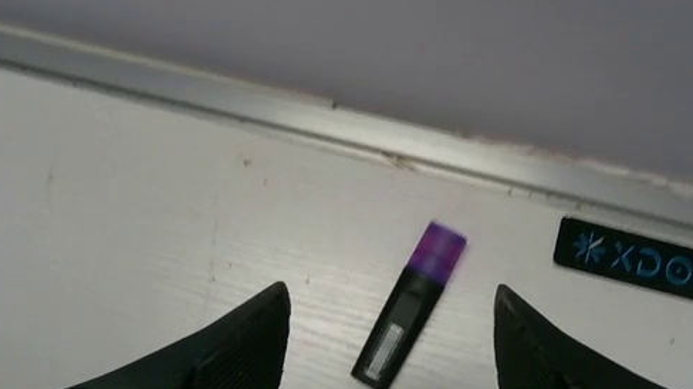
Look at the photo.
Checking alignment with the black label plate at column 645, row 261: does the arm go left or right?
right
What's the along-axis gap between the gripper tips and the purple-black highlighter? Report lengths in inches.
3.4
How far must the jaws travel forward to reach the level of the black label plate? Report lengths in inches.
4.9
